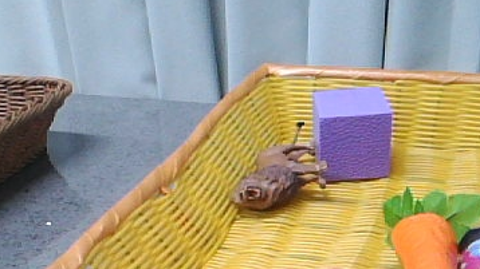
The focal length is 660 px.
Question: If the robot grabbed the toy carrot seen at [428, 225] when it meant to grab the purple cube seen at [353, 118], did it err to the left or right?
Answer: right

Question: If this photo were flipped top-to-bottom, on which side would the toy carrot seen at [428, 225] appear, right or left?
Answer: right

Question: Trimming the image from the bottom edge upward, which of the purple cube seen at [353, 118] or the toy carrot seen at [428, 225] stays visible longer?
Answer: the purple cube

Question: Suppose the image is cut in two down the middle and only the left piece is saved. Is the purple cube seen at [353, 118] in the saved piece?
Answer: no

